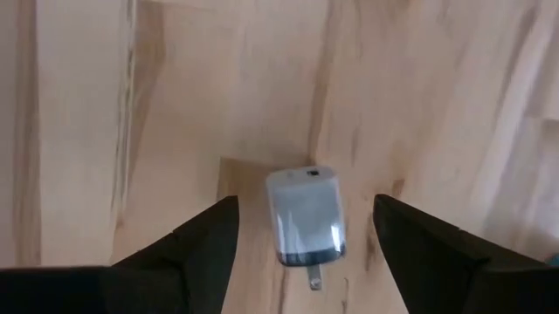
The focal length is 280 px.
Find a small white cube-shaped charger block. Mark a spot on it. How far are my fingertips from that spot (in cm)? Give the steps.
Where the fingertips would meet: pixel (314, 206), depth ≈ 10.9 cm
Small white cube-shaped charger block: pixel (303, 187), depth ≈ 10.9 cm
Ahead = object depth − fingertip depth = 10.9 − 10.9 = 0.0 cm
Right of the fingertips ≈ -0.4 cm
Down from the fingertips ≈ -0.7 cm
Straight-line distance = √(ahead² + right² + down²) = √(0.0² + (-0.4)² + (-0.7)²) = 0.8 cm
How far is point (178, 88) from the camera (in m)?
0.13
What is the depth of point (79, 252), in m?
0.15
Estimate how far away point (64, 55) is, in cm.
13.0
